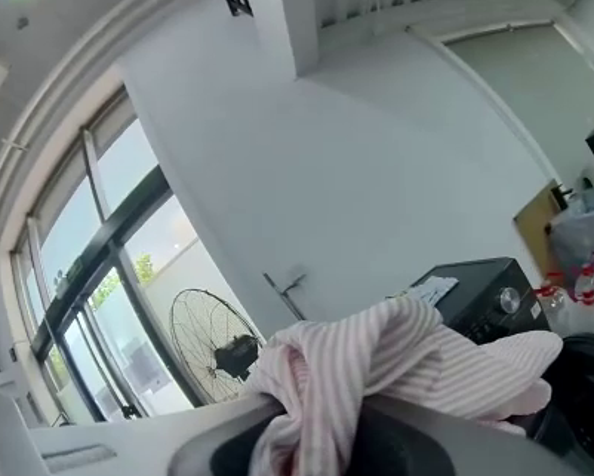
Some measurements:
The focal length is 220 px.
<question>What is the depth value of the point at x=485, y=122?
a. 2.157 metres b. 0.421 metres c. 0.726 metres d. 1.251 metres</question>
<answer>d.</answer>
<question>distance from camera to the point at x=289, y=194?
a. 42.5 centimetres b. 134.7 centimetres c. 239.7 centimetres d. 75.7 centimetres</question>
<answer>b.</answer>
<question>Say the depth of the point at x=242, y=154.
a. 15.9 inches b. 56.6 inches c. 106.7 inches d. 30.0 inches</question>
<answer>b.</answer>
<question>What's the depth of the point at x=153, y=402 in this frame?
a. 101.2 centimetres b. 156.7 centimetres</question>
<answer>b.</answer>
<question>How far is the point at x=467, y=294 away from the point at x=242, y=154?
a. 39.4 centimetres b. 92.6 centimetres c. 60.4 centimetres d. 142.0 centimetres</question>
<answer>d.</answer>
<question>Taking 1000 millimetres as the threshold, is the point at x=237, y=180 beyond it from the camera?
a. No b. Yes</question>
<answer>b.</answer>
